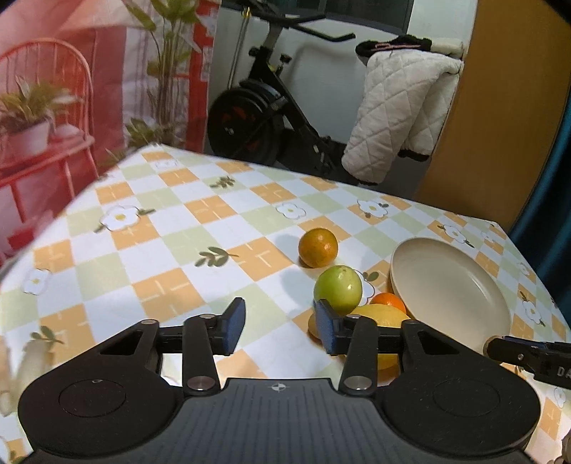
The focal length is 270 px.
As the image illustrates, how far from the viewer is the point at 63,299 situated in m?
0.196

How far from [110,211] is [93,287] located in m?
0.135

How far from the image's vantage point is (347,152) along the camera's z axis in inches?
33.28

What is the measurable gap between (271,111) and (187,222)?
0.935 m

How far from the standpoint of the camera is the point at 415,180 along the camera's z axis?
1003 millimetres

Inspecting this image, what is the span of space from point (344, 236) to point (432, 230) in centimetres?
20.1

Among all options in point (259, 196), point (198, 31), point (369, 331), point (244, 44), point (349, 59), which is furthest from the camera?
point (244, 44)

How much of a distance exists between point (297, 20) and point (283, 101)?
407mm

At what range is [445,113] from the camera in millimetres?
673

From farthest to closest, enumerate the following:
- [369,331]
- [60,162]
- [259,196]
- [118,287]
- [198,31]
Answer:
[198,31]
[60,162]
[259,196]
[118,287]
[369,331]

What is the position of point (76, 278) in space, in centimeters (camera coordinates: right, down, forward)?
(-21.3, 3.8, 21.9)

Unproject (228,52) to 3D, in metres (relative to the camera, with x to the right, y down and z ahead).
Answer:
(-0.294, -1.088, 1.230)

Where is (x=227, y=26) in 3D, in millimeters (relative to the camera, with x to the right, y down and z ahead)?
(-290, -1204, 1109)

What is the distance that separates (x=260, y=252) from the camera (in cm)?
30.6

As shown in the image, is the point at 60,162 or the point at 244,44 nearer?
the point at 60,162

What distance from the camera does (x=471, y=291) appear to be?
0.994 feet

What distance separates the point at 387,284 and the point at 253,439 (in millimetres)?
291

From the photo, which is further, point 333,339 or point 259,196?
point 259,196

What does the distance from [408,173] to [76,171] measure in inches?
48.72

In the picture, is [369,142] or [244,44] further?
[244,44]

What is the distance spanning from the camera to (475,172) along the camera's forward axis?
21.77 inches

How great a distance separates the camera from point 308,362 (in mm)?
209

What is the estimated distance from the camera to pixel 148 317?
0.211 metres
